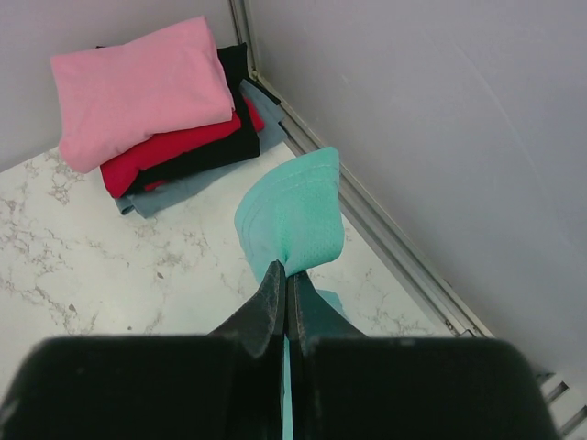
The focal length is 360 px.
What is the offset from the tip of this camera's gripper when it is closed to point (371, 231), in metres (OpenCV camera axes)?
(0.120, -0.005, 0.385)

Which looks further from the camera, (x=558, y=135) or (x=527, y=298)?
(x=527, y=298)

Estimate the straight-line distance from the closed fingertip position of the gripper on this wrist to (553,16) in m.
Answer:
0.242

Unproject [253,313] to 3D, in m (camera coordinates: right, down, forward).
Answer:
(-0.010, 0.024, 0.092)

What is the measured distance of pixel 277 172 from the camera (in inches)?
5.72

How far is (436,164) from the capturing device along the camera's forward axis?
0.404 meters

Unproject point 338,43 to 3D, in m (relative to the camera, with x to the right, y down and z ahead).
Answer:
(0.060, -0.225, 0.451)

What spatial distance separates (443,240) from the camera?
18.38 inches

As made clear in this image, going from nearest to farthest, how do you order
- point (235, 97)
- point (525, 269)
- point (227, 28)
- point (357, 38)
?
point (525, 269) → point (357, 38) → point (235, 97) → point (227, 28)

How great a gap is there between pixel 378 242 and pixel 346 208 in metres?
0.072

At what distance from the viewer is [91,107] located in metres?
0.482

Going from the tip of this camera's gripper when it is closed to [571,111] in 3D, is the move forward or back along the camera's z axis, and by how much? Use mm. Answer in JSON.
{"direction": "forward", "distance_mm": 98}

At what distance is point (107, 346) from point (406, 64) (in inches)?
15.66

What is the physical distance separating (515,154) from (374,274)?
245 millimetres

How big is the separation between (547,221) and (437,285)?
0.686 feet

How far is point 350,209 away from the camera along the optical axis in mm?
552

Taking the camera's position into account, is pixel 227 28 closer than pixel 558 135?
No

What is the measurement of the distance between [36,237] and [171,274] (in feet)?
0.788

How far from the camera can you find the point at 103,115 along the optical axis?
472mm

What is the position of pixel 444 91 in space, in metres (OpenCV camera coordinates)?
(0.145, -0.124, 0.339)

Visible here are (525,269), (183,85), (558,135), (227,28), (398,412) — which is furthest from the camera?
(227,28)

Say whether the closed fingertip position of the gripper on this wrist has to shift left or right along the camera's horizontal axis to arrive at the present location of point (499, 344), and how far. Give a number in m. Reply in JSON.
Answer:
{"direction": "right", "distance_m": 0.022}

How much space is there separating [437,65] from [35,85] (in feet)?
1.972

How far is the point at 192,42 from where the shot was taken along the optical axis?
0.521 m

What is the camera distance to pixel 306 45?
1.718 ft

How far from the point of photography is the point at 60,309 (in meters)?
0.501

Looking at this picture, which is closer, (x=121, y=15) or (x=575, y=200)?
(x=575, y=200)
